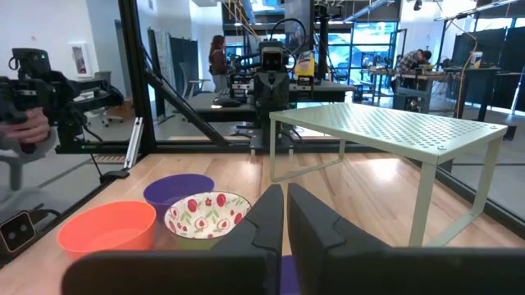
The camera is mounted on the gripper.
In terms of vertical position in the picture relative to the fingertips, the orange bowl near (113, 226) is further down.
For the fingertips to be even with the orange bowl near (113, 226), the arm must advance 0.234 metres.
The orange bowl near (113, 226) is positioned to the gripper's left.
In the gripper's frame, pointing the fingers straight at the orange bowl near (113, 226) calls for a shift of 0.232 metres to the left and 0.192 metres down.
